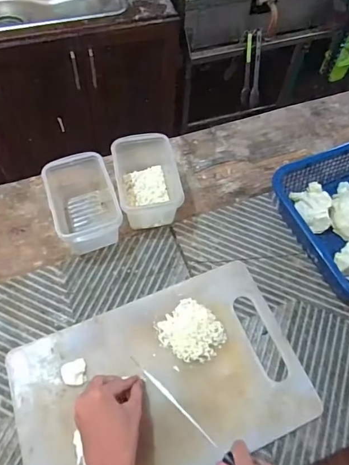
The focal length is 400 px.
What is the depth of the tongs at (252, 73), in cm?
144.3
